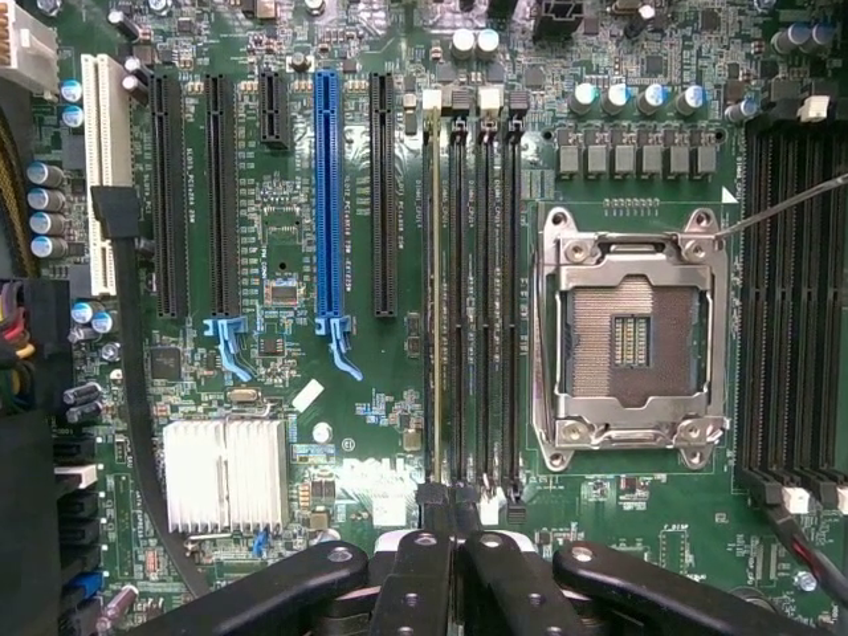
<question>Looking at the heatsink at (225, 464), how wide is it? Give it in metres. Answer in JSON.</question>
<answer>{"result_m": 0.045}</answer>
